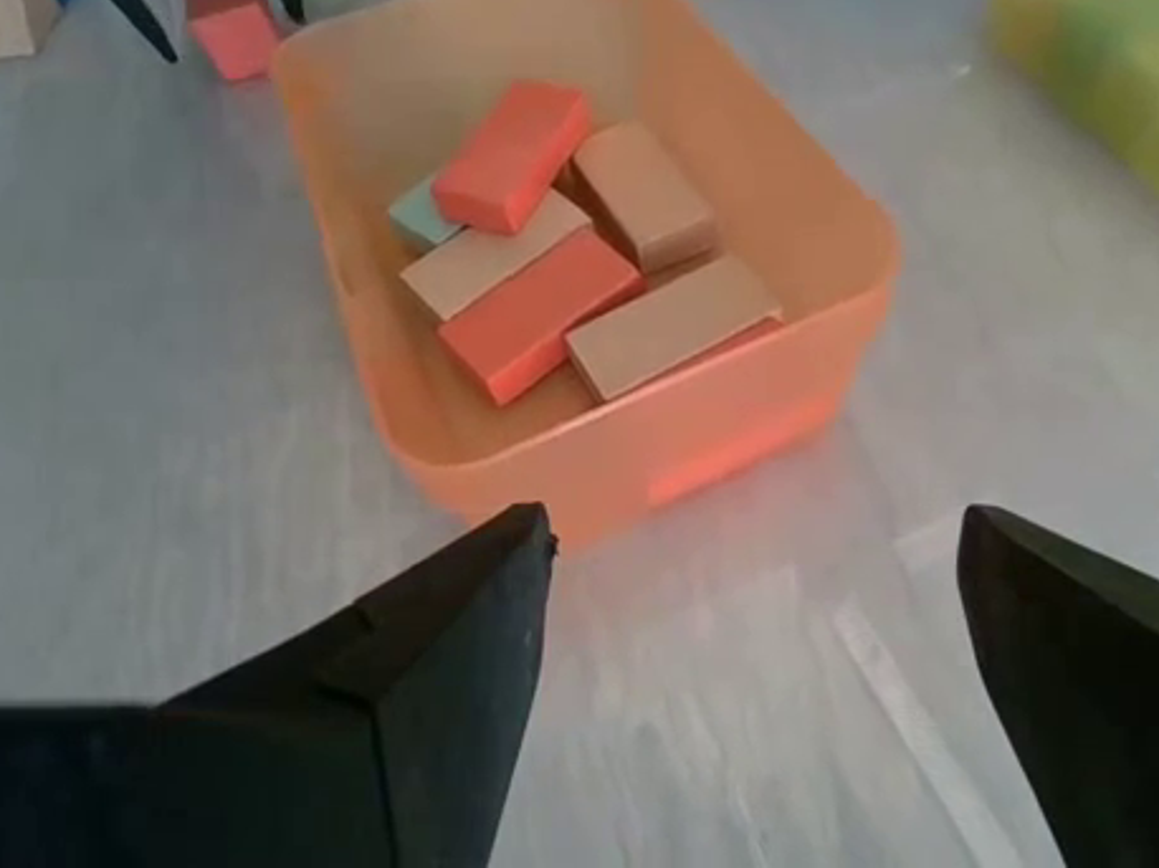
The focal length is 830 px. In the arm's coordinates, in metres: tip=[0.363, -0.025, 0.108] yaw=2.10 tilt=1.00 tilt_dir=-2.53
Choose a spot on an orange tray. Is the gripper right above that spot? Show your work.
Orange tray: at (699, 390)
Where the gripper would land: (770, 757)
Offset right in the picture: about -0.011 m
Offset up in the picture: about 0.063 m
Picture right, in the arm's axes = (cos(yaw), sin(yaw)) = (cos(2.10), sin(2.10)) = (-0.505, 0.863)
Picture up, in the arm's axes = (-sin(yaw), cos(yaw)) = (-0.863, -0.505)
Move = offset right * picture right + offset up * picture up = -0.011 * (-0.505, 0.863) + 0.063 * (-0.863, -0.505) = (-0.049, -0.041) m
Goal = tip + move = (0.363, -0.025) + (-0.049, -0.041) = (0.314, -0.066) m
Distance to move = sqrt((-0.049)^2 + (-0.041)^2) = 0.064 m
Lined up (within 0.02 m)? 0.064 >= 0.02, so no
